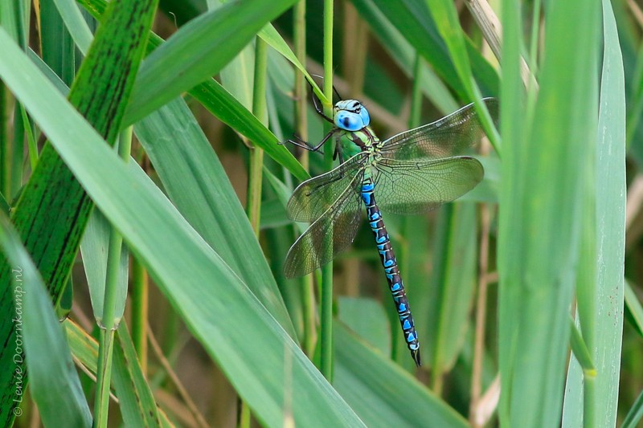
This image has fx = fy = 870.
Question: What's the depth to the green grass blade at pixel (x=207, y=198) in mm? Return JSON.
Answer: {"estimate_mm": 237}

